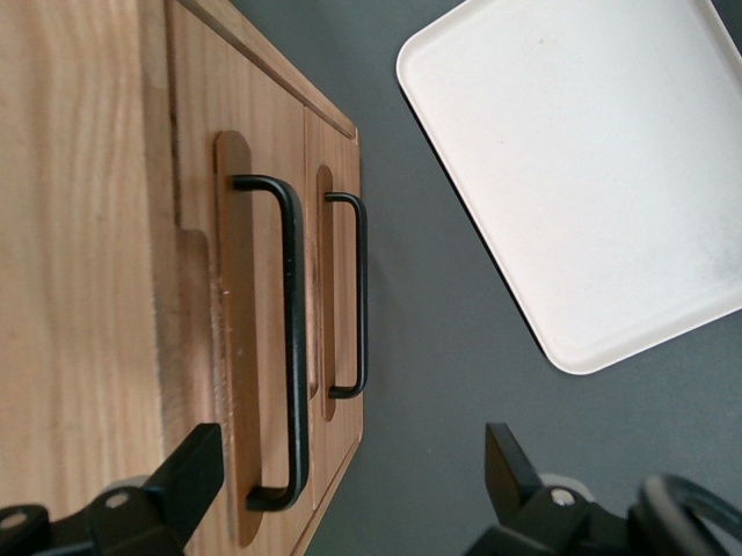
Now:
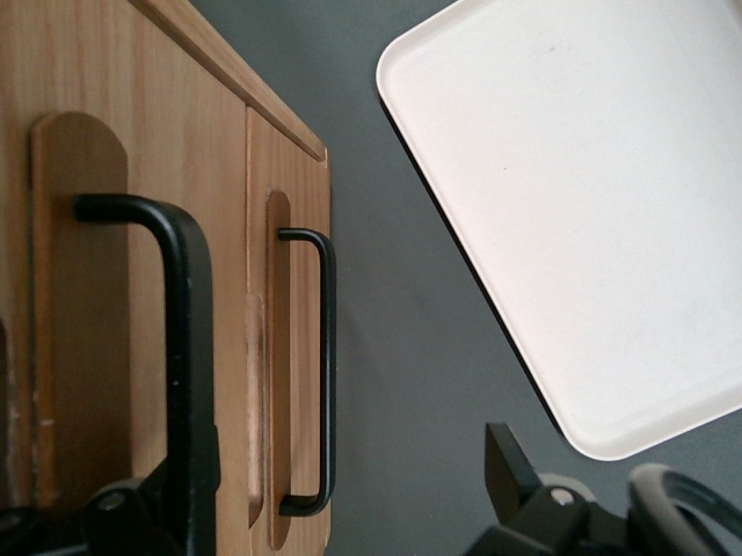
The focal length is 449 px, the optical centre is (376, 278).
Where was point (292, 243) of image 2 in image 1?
[334, 204]
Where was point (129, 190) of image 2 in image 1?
[251, 171]
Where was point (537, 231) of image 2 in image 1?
[527, 192]
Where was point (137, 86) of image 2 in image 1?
[250, 108]
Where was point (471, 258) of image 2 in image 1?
[473, 216]
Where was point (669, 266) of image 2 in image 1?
[634, 220]
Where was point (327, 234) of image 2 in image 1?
[359, 196]
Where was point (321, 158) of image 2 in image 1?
[353, 136]
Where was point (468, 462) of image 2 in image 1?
[471, 378]
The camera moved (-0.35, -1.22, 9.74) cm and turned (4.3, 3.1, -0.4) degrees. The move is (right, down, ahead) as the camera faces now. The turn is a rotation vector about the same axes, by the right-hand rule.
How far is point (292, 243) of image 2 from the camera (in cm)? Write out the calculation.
Same point in image 1: (334, 204)
Lens distortion: small
Without the rotation = (334, 204) rotated by (-4.3, -3.1, 0.4) degrees = (310, 238)
Shift in x = 310 - 292 = 18 px
Pixels from centre = 310 - 376 = -66 px
Depth = (focal length × move right - pixels from centre × move ahead) / shift = (449 × (-0.35) - (-66) × 9.74) / 18 = (-157.15 - (-642.84)) / 18 = 485.69 / 18 = 27.0 cm
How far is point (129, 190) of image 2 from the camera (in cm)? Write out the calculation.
Same point in image 1: (251, 171)
Lens distortion: small
Without the rotation = (251, 171) rotated by (-4.3, -3.1, 0.4) degrees = (227, 204)
Shift in x = 227 - 129 = 98 px
Pixels from centre = 227 - 376 = -149 px
Depth = (focal length × move right - pixels from centre × move ahead) / shift = (449 × (-0.35) - (-149) × 9.74) / 98 = (-157.15 - (-1451.26)) / 98 = 1294.11 / 98 = 13.2 cm
